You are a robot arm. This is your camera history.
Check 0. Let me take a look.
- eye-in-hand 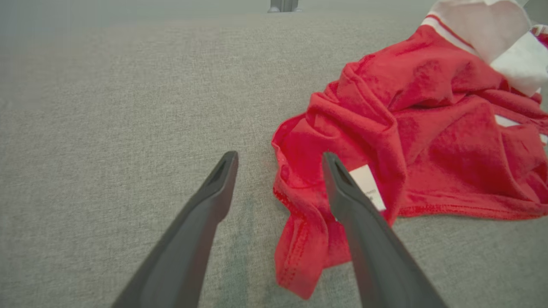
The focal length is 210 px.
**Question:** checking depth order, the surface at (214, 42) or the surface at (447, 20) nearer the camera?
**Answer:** The surface at (447, 20) is nearer the lens.

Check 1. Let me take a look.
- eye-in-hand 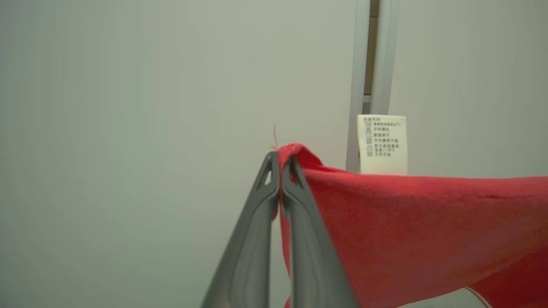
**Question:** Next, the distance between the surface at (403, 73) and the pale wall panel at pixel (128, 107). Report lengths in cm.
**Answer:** Approximately 60 cm.

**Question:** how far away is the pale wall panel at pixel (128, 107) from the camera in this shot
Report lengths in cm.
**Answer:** Around 45 cm.

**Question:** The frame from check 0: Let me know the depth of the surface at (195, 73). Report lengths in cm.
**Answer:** It's about 21 cm away.

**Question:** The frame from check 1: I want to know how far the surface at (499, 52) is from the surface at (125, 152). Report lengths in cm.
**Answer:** Roughly 87 cm in a straight line.

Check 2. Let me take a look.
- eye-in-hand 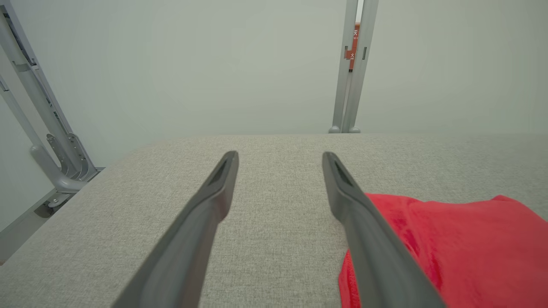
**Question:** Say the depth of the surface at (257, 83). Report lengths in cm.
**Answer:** I'd say 67 cm.

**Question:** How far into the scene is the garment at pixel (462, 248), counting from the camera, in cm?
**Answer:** Somewhere near 16 cm.

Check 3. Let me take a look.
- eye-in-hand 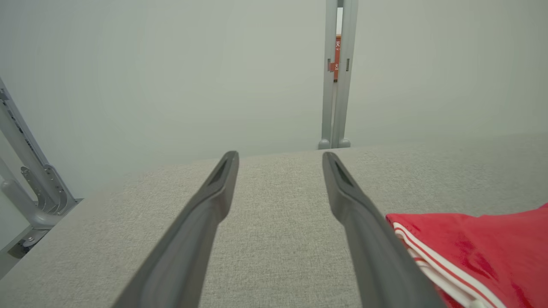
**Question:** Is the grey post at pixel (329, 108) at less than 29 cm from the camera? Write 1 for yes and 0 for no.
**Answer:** 0

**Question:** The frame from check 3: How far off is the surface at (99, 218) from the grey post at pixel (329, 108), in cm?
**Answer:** ~62 cm

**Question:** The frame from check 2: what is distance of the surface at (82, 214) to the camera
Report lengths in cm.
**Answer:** Depth: 27 cm.

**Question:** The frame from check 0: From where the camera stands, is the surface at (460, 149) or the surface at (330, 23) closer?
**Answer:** The surface at (460, 149) is closest.

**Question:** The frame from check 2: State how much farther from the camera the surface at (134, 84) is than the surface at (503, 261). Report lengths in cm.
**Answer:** It's 53 cm farther away.

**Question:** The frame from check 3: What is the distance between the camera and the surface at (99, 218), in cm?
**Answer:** That's 29 cm.

